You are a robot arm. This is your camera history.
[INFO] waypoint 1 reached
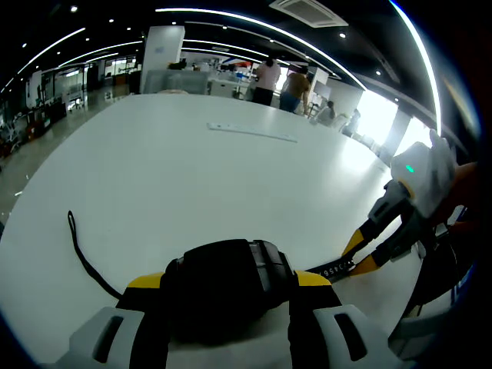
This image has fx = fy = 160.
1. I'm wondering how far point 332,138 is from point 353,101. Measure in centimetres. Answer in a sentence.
The 3D distance between point 353,101 and point 332,138 comes to 558 centimetres.
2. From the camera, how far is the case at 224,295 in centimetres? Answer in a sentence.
Judging by eye, the case at 224,295 is 7 centimetres from the camera.
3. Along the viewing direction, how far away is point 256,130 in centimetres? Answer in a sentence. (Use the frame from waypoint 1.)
The camera is separated from point 256,130 by 50 centimetres.
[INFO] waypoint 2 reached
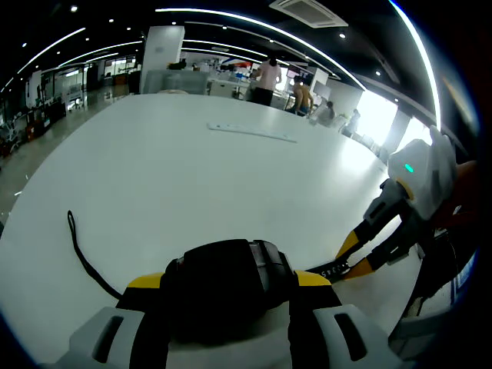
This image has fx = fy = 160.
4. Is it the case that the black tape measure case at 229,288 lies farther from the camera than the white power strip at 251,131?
No.
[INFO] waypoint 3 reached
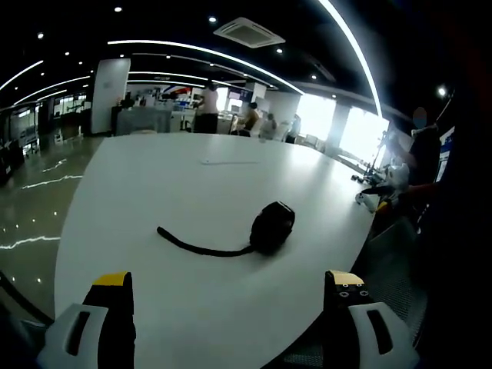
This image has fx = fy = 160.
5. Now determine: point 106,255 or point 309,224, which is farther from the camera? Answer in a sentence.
Comparing point 309,224 and point 106,255, the more distant object is point 309,224.
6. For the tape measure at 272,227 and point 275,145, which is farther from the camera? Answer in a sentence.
Between the tape measure at 272,227 and point 275,145, the greater distance from the camera belongs to point 275,145.
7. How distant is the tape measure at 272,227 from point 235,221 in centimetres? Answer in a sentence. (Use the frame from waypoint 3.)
Point 235,221 and the tape measure at 272,227 sit about 10 centimetres from each other.
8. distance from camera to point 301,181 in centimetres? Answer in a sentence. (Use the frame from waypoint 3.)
The picture puts point 301,181 at a depth of 67 centimetres.
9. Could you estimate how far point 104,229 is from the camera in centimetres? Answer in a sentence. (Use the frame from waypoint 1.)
Point 104,229 has a depth from the camera of 14 centimetres.
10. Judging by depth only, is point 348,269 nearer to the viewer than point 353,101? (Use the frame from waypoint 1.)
Yes.
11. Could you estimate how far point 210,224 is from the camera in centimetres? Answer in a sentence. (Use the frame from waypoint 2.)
Measured from the camera, point 210,224 is 19 centimetres away.
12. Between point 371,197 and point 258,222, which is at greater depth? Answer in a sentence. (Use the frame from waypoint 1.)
Of the pair point 371,197 and point 258,222, the one farther out is point 371,197.
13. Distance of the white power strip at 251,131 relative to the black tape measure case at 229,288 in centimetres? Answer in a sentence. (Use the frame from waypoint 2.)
Measured point to point, the black tape measure case at 229,288 and the white power strip at 251,131 are 46 centimetres apart.
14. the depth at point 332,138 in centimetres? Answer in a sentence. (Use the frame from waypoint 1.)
The distance between the lens and point 332,138 is 82 centimetres.
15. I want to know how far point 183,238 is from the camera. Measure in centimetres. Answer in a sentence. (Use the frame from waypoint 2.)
The distance between the lens and point 183,238 is 16 centimetres.
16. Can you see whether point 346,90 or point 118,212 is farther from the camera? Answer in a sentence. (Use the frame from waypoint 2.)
Ranking point 346,90 and point 118,212 by depth, the farther comes out as point 346,90.
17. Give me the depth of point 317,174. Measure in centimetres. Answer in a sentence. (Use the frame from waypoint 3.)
The z-distance from the camera to point 317,174 is 86 centimetres.
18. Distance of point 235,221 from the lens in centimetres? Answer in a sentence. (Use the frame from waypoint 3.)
Looking through the camera, point 235,221 is about 35 centimetres away.
